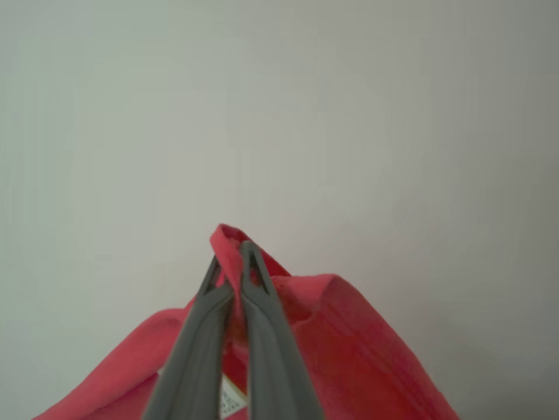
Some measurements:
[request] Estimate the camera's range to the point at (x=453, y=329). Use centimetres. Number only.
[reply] 35
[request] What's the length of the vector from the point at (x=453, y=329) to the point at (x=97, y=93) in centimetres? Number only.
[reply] 51
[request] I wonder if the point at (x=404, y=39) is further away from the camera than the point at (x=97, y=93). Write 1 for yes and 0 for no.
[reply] 0
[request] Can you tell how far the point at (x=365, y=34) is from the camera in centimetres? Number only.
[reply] 26
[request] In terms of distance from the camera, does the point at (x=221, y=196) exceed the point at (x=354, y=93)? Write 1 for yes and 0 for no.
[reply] 1
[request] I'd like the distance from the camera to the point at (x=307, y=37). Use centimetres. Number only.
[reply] 26
